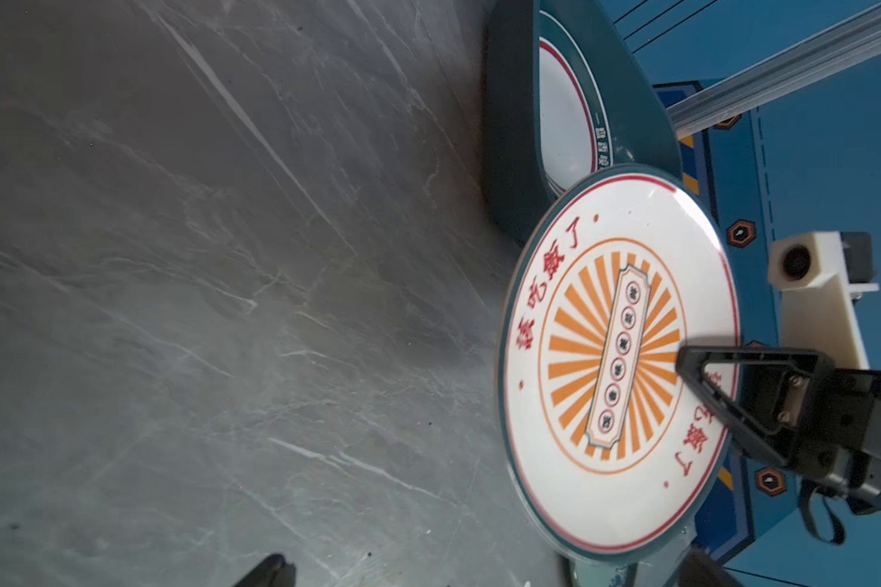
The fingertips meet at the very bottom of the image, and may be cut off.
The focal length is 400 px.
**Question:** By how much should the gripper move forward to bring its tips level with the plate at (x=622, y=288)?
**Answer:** 13.4 centimetres in the pointing direction.

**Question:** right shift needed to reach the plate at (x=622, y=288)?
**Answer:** Yes

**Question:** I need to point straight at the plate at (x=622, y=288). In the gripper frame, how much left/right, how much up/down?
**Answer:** You'd move 7.2 centimetres to the right and 2.1 centimetres up.

